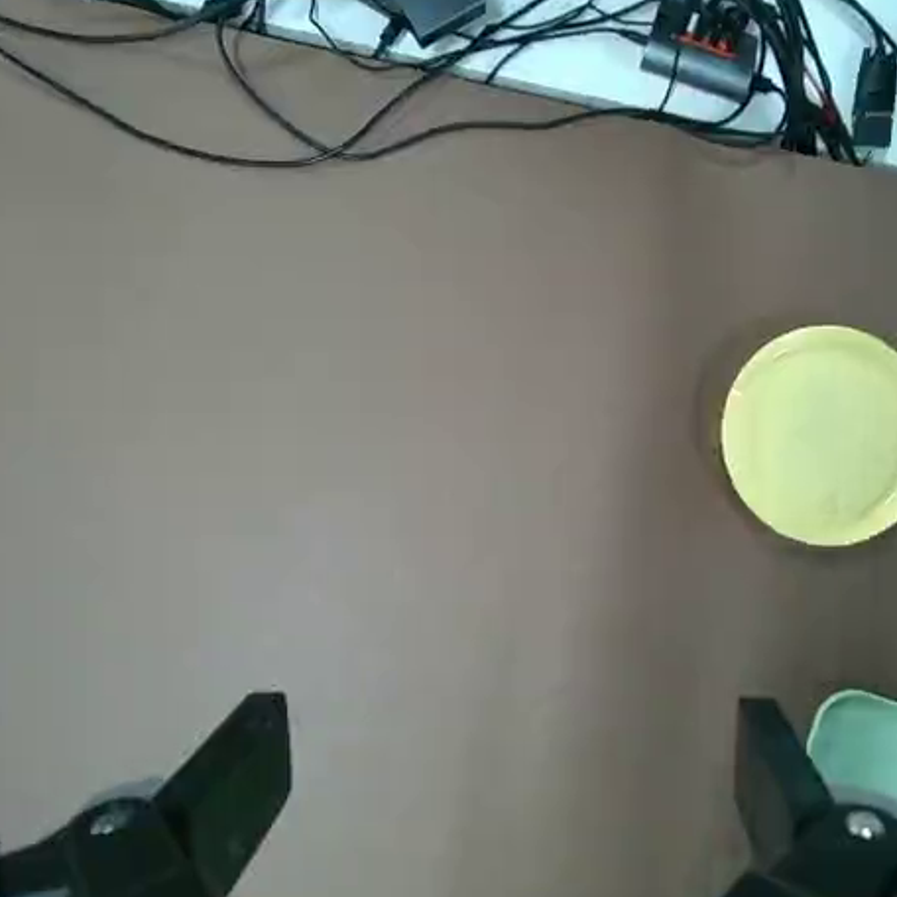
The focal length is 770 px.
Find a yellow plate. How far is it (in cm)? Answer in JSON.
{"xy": [829, 435], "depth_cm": 65.6}
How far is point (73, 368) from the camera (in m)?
0.624
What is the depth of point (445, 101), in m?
0.655
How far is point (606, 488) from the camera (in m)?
0.647
